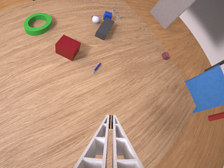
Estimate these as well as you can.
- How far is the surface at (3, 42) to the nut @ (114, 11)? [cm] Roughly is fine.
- around 52 cm
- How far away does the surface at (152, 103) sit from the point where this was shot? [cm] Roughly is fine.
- around 40 cm
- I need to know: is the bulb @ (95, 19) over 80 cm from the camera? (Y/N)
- N
